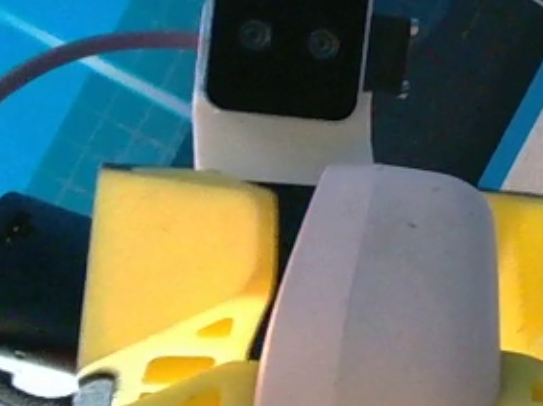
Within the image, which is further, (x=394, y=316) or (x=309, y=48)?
(x=309, y=48)

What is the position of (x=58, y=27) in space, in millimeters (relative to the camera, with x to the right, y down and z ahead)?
(-205, -171, 742)

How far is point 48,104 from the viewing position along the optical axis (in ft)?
2.475

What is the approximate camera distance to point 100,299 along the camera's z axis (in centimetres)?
12.8

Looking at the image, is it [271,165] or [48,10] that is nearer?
[271,165]

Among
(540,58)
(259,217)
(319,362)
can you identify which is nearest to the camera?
(319,362)

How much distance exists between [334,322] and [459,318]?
0.046 ft

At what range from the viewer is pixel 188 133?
30.47 inches

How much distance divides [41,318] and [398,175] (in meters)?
0.187

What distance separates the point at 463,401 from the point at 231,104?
0.127 metres

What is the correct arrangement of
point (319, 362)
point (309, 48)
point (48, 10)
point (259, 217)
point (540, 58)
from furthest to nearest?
point (540, 58) → point (48, 10) → point (309, 48) → point (259, 217) → point (319, 362)

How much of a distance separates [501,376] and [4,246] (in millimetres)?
214

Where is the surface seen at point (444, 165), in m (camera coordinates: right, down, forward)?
(0.189, -0.041, 0.810)

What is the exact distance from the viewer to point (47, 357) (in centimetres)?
25.7

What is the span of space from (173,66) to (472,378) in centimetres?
70.8

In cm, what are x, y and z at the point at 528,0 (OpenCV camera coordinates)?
(28.3, -22.3, 78.7)

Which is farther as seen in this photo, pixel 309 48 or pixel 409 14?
pixel 409 14

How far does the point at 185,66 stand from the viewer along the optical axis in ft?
2.500

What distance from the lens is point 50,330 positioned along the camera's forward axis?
0.256 metres

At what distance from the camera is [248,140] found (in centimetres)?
20.0

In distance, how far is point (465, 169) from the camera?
813 millimetres

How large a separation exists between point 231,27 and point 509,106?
0.677m

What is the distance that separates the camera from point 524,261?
13.2 cm
